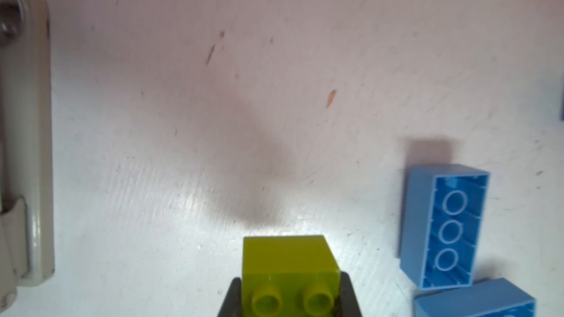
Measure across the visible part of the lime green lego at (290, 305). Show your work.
True size ≈ 2.9 cm
Opposite edges: (242, 305), (333, 305)
Size in the image = 333 - 242 = 91 px
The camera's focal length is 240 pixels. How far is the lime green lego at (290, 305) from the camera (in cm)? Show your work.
Distance = focal length × true size / size in the image = 240 × 2.9 / 91 = 7.6 cm
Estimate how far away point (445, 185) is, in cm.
12.7
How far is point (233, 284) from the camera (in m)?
0.083
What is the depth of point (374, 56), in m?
0.130
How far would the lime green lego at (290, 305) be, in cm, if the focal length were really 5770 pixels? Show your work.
Distance = focal length × true size / size in the image = 5770 × 2.9 / 91 = 183.9 cm
